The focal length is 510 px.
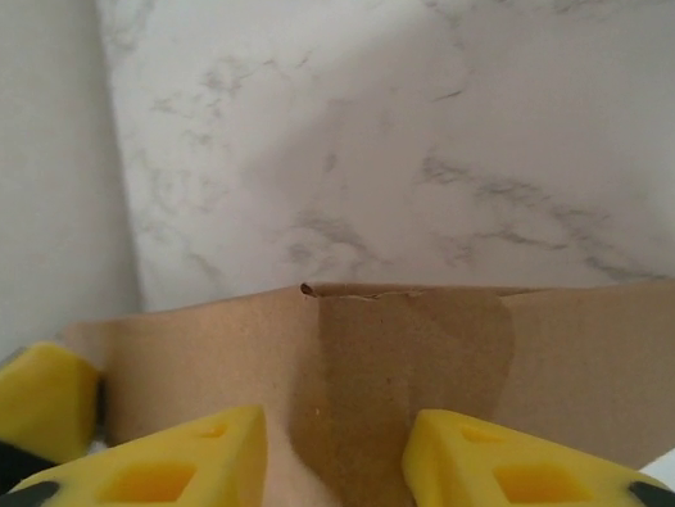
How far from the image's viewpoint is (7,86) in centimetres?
64.8

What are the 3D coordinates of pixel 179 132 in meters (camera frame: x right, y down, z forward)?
(-0.164, -0.125, 0.518)

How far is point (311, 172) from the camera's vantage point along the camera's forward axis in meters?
0.350

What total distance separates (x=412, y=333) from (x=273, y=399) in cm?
3.2

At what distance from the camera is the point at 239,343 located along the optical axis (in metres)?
0.116

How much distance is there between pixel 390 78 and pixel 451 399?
0.214 metres

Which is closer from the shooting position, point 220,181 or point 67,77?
point 220,181

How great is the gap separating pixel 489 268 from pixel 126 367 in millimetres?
168

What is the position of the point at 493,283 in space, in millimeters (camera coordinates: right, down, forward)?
(76, 14, 246)

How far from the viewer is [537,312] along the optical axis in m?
0.121

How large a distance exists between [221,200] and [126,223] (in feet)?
1.118

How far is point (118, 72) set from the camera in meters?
0.643

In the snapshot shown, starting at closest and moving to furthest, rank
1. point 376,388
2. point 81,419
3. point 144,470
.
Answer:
point 144,470
point 376,388
point 81,419

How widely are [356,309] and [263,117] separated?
1.056 feet

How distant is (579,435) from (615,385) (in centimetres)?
2.1

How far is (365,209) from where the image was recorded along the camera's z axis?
1.022 ft

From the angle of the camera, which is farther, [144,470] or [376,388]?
[376,388]

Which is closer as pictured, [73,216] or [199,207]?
[199,207]

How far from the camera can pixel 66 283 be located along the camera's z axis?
0.695 meters

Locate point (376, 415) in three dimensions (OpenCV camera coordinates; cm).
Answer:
(0.7, 2.9, 9.3)

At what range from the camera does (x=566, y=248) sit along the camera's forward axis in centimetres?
21.3

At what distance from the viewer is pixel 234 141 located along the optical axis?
0.430 meters

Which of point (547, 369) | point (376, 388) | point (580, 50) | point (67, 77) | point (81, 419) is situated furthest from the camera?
point (67, 77)
